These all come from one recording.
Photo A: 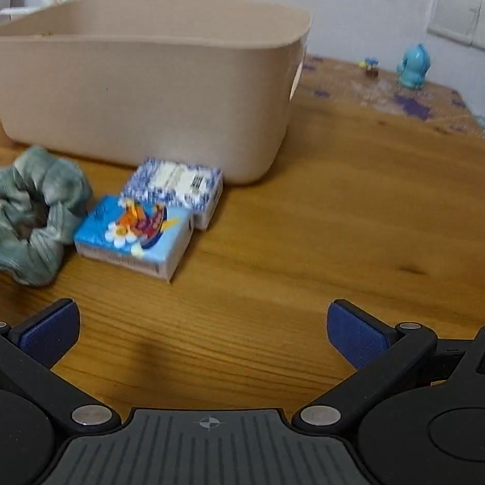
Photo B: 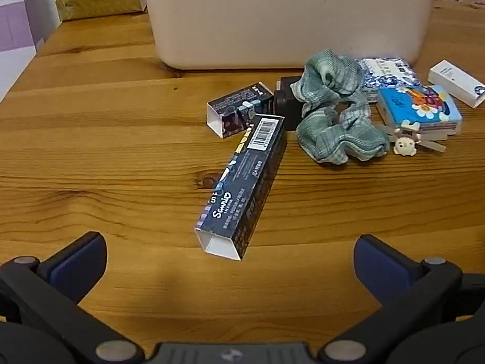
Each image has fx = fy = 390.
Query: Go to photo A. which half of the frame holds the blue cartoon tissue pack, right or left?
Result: Left.
